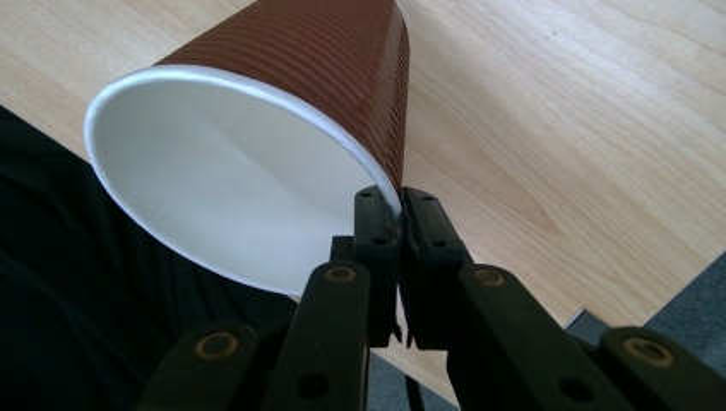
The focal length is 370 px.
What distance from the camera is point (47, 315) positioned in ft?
0.879

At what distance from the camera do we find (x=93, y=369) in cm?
27.4

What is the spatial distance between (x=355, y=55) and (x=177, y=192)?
8.9cm

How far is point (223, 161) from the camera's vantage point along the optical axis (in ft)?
0.531

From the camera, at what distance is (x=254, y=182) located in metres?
0.169

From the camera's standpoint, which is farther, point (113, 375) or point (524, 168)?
point (113, 375)

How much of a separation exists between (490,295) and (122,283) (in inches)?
12.14

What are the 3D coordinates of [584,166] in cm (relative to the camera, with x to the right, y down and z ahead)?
(12.2, -2.2, 20.1)

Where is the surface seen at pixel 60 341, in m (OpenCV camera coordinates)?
(-0.220, 0.099, 0.270)

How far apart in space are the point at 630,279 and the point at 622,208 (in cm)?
4.5

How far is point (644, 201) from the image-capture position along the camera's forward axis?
0.204 metres

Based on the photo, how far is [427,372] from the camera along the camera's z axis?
245mm

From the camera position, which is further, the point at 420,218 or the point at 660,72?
the point at 660,72

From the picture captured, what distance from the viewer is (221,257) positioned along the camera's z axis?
0.530 ft

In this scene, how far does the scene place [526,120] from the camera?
0.648 ft

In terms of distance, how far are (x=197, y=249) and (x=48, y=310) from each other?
203 mm
